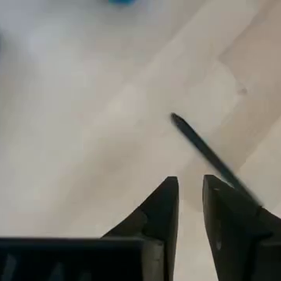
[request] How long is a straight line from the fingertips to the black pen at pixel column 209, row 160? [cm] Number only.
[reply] 15.8
